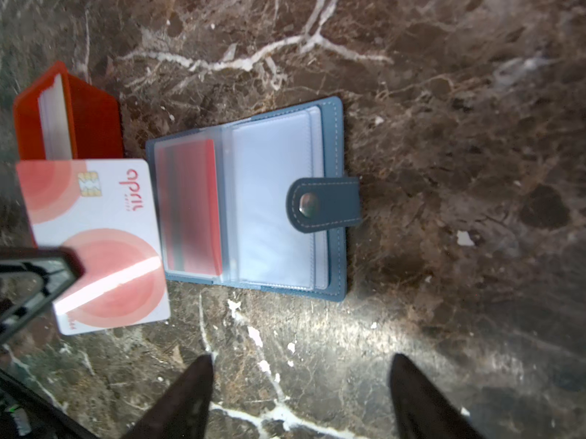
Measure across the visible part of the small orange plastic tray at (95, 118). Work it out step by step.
True span ≈ 9.7 cm
Edge pixels: (13, 112), (119, 109)
Apparent span = √((119 − 13)² + (112 − 109)²) = 106 px
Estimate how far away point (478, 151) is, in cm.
11.0
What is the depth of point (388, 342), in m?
0.13
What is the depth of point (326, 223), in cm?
10.7
